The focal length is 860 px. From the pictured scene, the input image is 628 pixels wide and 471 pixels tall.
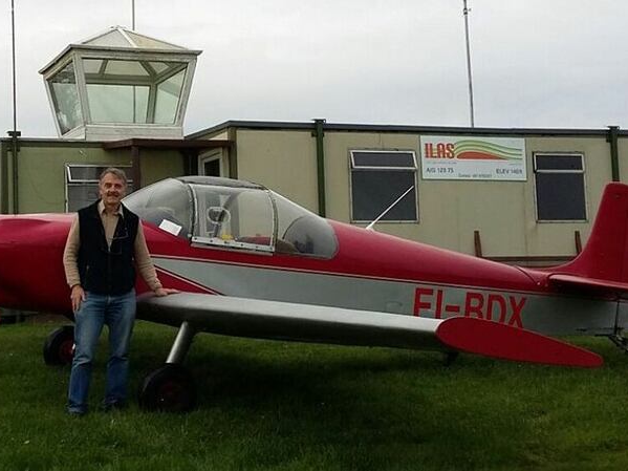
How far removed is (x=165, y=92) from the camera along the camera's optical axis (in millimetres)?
17300

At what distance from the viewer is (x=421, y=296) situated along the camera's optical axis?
7.49m

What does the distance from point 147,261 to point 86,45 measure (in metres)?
11.6

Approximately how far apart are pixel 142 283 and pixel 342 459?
221 cm

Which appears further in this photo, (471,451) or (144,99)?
(144,99)

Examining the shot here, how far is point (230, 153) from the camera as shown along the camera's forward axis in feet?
48.5

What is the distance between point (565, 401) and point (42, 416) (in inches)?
150

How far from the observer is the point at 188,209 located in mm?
6759

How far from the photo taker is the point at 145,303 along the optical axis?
627 cm

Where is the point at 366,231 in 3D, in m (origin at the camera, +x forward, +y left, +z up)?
(7.65, -0.47, 0.04)

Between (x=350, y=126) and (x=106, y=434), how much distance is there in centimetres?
1097

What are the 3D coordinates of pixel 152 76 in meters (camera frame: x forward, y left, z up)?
(17.29, 3.22, 3.18)

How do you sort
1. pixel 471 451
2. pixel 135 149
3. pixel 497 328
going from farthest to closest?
pixel 135 149 → pixel 471 451 → pixel 497 328

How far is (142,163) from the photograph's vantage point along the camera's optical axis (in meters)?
15.1

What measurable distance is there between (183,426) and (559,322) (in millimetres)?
4166

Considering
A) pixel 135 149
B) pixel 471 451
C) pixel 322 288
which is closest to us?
pixel 471 451

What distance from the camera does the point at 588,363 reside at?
4.30 metres

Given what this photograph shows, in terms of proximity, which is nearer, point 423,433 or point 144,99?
point 423,433

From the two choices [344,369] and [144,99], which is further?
[144,99]

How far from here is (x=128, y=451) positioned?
505 cm

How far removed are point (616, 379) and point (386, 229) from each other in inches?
333

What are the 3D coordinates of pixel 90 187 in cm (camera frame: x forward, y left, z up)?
(1514, 389, 84)

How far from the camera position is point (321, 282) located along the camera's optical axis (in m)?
7.05
